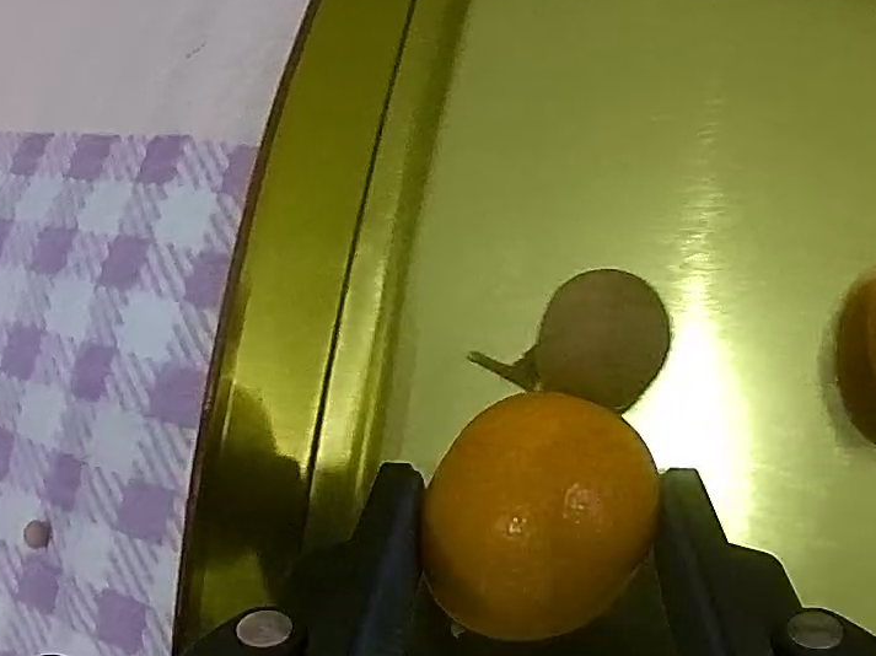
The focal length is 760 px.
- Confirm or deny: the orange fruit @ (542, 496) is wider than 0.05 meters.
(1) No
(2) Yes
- 1
